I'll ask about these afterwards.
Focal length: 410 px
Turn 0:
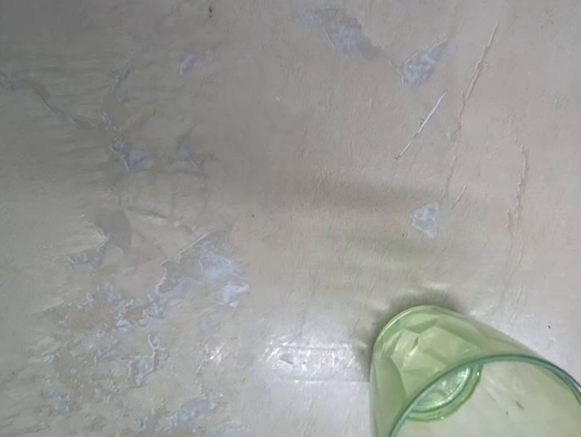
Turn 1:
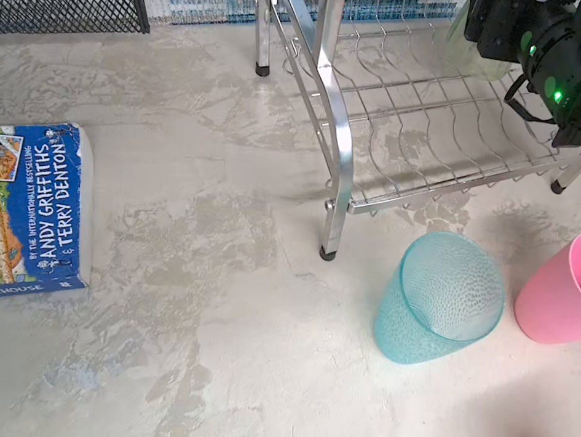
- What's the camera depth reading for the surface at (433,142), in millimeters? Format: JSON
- {"value_mm": 487}
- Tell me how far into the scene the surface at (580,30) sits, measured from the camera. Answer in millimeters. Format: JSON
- {"value_mm": 277}
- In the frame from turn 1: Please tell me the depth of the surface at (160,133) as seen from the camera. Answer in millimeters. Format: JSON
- {"value_mm": 456}
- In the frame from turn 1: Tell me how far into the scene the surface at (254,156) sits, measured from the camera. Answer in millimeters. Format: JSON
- {"value_mm": 453}
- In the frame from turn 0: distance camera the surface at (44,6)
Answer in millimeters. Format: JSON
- {"value_mm": 211}
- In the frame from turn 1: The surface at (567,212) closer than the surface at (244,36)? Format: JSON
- {"value": true}
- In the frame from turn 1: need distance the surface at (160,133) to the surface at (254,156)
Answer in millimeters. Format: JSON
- {"value_mm": 93}
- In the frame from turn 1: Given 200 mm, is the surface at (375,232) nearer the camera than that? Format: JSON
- {"value": false}
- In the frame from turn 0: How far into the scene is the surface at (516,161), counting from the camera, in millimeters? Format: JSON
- {"value_mm": 204}
